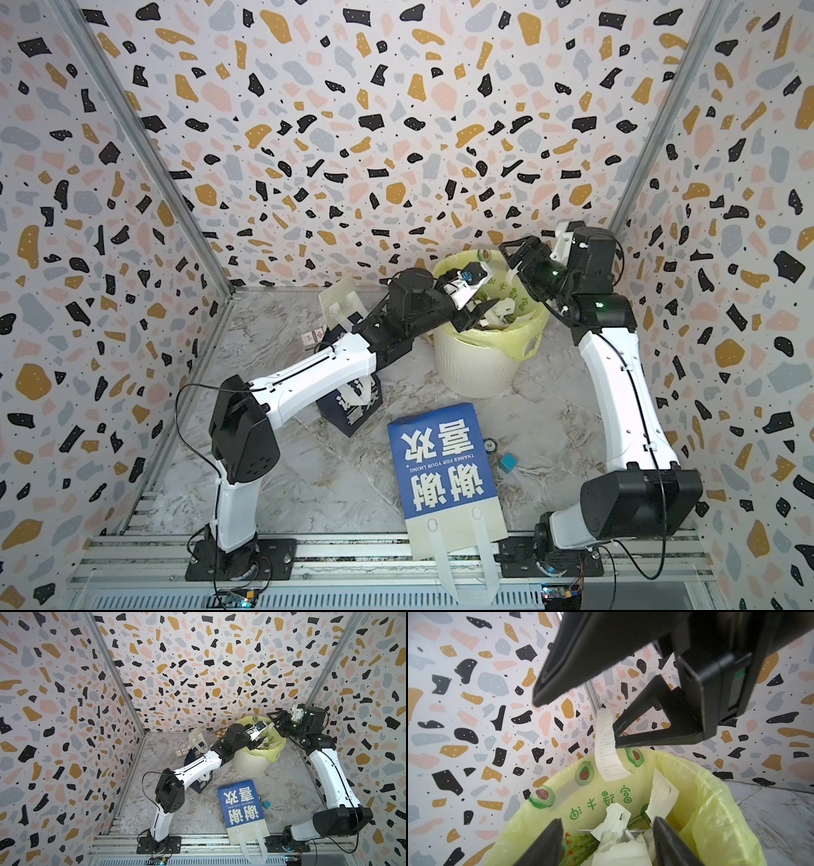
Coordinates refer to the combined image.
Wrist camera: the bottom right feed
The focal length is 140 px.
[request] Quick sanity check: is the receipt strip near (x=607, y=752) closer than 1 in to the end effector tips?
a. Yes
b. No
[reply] b
